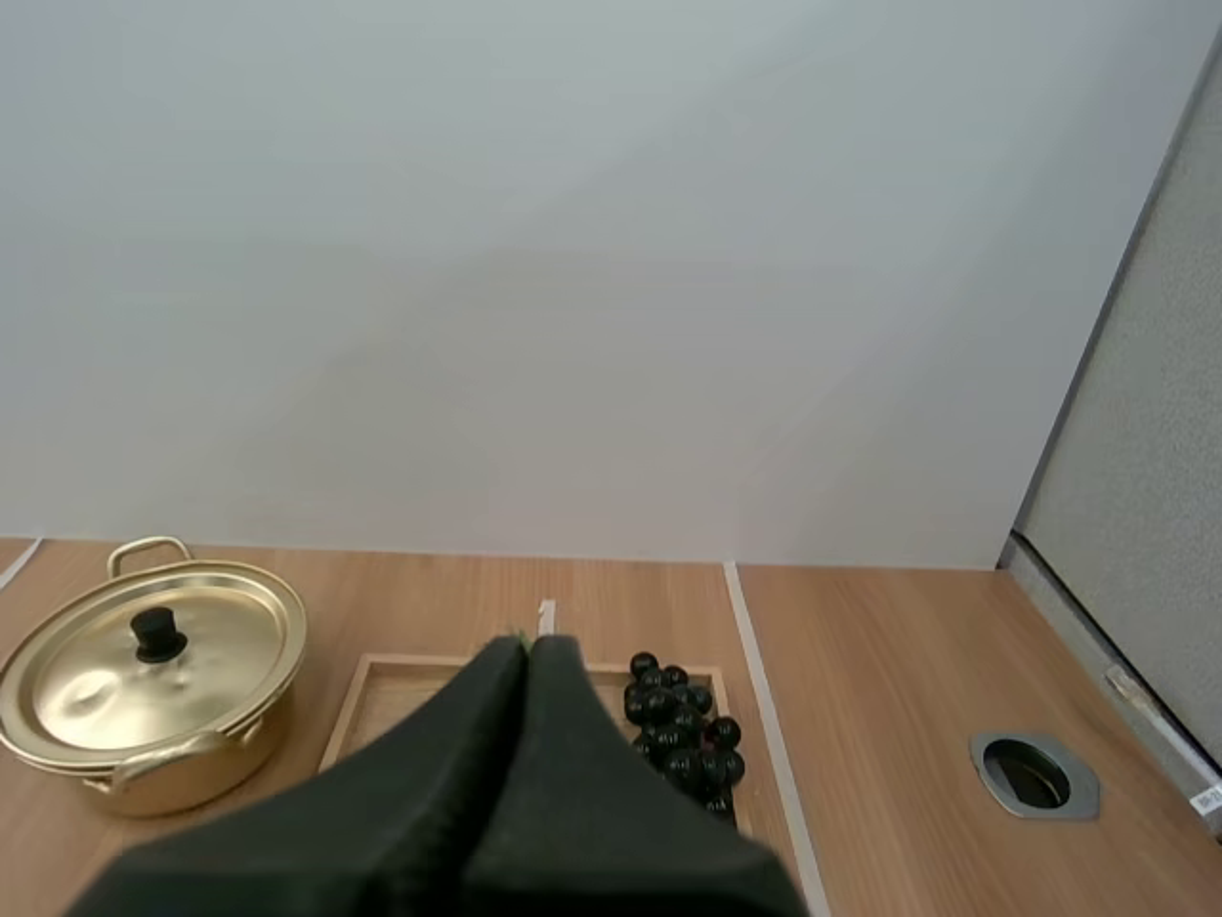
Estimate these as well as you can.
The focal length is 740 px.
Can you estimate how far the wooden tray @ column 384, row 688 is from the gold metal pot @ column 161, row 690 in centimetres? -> 14.3 centimeters
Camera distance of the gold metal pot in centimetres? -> 42.9 centimeters
